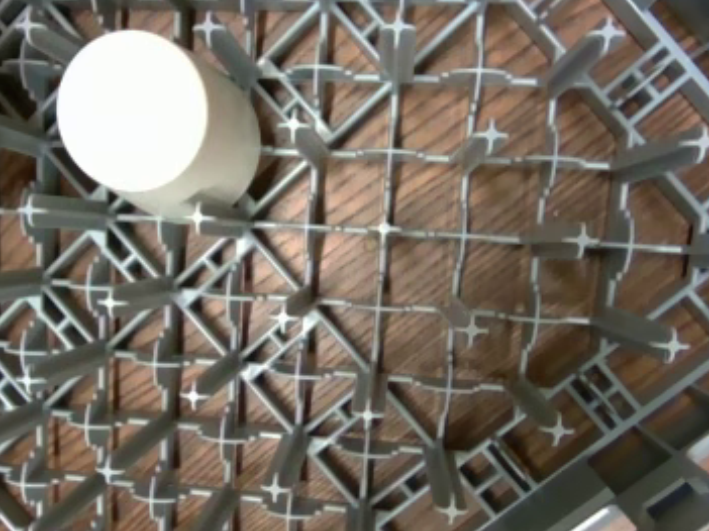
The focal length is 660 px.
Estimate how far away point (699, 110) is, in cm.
29.7
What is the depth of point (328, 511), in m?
0.356
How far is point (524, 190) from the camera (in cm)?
32.2
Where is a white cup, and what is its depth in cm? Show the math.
Pixel: (158, 128)
Opposite edges: (117, 193), (197, 60)
Apparent span = √((197 - 117)² + (193 - 60)²) = 155 px
True span ≈ 5.7 cm
Depth = focal length × true span / apparent span = 660 × 5.7 / 155 = 24.3 cm
